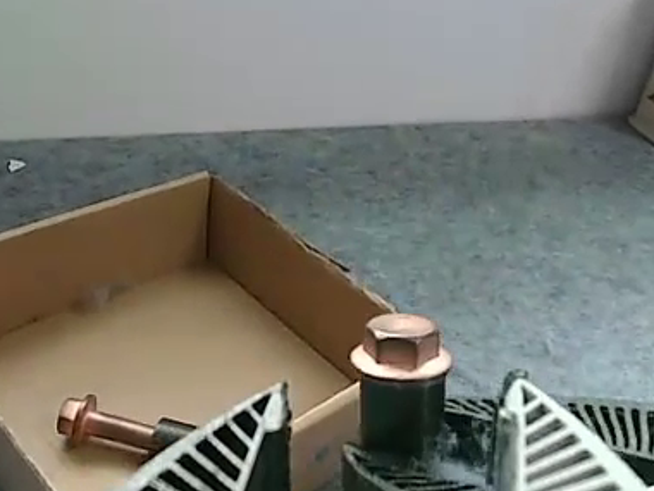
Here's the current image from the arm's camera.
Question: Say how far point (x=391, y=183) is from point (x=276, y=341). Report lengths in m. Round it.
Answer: 0.18m

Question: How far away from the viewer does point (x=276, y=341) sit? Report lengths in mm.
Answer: 373mm

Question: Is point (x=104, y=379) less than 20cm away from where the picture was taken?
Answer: no

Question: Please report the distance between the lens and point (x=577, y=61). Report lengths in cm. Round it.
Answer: 62cm

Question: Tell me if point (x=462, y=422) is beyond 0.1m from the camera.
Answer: yes

